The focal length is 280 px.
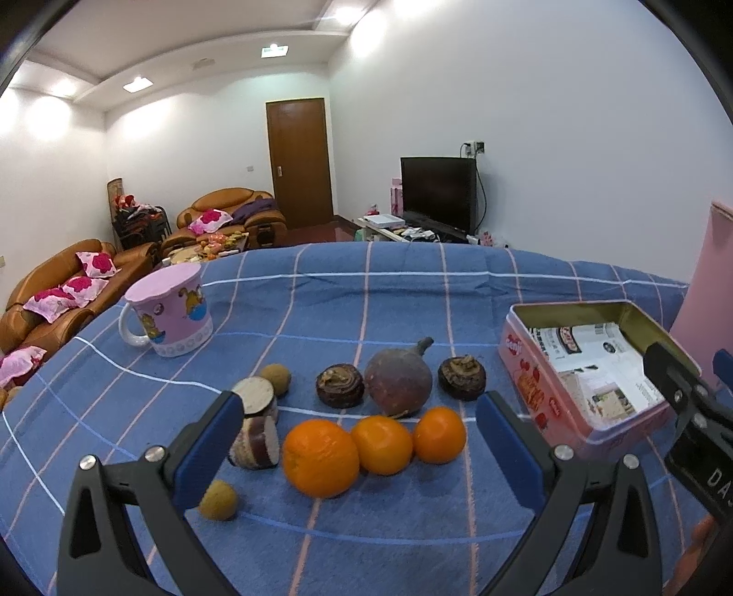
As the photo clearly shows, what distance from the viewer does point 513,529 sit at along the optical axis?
4.13 inches

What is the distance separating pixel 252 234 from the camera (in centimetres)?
296.6

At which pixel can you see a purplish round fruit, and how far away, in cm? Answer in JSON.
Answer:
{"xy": [399, 378], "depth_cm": 17.8}

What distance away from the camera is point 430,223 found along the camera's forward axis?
177.6 cm

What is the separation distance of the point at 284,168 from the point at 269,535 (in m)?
4.412

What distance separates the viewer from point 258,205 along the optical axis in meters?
3.200

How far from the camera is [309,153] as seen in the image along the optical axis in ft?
12.323

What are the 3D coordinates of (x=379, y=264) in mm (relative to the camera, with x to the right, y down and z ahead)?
(24, -57, 326)

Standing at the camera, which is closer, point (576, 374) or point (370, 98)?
point (576, 374)

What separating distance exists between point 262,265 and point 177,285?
5.23 inches

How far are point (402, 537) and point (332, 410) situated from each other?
110mm

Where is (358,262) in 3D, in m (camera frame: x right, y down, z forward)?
(0.000, -0.060, 0.332)

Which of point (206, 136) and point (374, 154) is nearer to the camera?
point (374, 154)

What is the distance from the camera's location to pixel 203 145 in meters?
3.083

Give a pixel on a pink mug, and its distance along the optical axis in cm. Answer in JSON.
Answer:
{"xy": [172, 317], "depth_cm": 25.2}

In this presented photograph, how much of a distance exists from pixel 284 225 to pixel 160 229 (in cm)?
187.7

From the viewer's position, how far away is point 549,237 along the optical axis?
1.089 metres

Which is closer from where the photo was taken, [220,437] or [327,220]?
[220,437]

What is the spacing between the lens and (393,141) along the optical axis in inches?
86.95

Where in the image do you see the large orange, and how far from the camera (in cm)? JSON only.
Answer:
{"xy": [321, 459], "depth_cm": 12.8}
